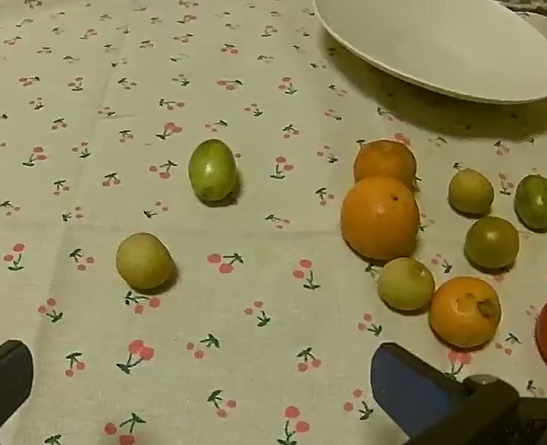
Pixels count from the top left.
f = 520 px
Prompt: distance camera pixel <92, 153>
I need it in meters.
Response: 0.31 m.

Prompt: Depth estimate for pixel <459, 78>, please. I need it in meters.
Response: 0.40 m.

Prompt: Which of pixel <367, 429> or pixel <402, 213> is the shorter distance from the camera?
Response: Pixel <367, 429>.

